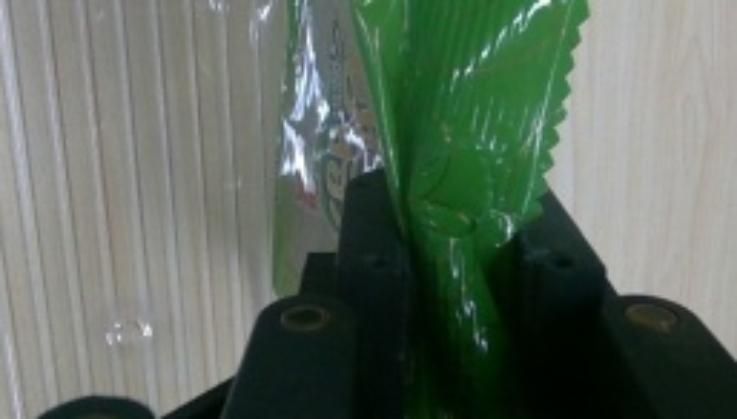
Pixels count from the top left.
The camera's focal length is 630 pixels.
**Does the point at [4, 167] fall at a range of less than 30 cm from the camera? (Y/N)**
Y.

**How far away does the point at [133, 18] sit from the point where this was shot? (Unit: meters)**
The camera is 0.192 m from the point at [133, 18].

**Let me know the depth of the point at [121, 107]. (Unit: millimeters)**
It's about 197 mm away.

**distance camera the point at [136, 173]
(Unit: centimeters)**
Maybe 20.3 cm.

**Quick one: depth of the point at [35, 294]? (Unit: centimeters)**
About 20.2 cm from the camera.

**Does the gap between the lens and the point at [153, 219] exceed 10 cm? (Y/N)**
Y.

